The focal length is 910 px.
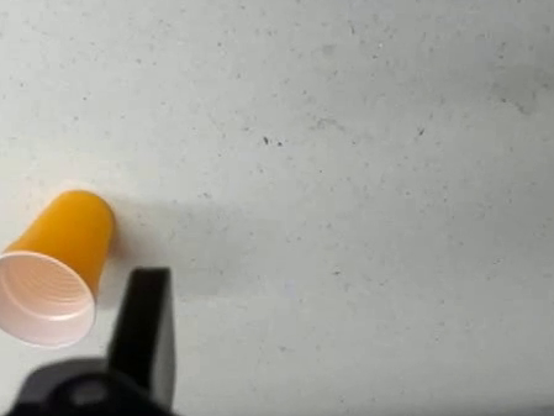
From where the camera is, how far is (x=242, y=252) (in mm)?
766

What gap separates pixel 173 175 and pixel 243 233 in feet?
0.255

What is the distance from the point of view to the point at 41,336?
2.313 ft

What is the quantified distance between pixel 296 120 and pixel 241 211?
98 millimetres

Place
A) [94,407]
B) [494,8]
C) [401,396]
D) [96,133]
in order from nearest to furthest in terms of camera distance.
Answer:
1. [94,407]
2. [494,8]
3. [96,133]
4. [401,396]

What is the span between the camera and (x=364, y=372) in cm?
82.4

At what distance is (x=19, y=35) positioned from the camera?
2.204ft

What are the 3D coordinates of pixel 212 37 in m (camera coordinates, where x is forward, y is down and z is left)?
(0.659, -0.125, 0.047)

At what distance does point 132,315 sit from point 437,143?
0.572m

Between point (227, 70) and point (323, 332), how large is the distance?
0.858ft

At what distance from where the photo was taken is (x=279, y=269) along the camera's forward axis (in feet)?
2.532

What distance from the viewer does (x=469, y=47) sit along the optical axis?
2.108 ft

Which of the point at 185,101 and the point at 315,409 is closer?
the point at 185,101

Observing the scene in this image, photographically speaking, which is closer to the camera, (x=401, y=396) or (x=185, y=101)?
(x=185, y=101)

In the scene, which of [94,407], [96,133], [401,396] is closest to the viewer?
[94,407]

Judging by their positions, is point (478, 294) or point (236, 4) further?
point (478, 294)

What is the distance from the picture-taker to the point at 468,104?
0.667 m

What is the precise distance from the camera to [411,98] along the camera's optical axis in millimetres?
669

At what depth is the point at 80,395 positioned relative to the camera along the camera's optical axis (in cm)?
11.4

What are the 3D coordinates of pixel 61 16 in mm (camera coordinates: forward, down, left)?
(660, -141, 159)

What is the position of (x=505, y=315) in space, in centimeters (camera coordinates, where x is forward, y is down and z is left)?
(77.4, 9.1, -19.2)

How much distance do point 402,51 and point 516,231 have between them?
7.14 inches

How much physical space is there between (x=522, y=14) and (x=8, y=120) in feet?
1.303
